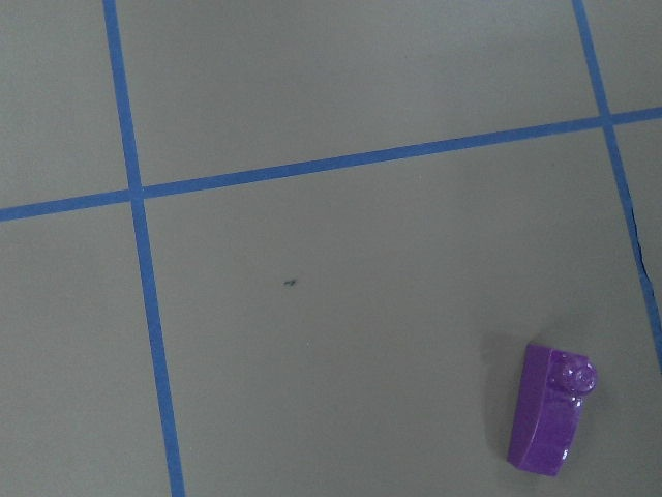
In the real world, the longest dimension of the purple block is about 0.092 meters.
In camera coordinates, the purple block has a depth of 0.347 meters.
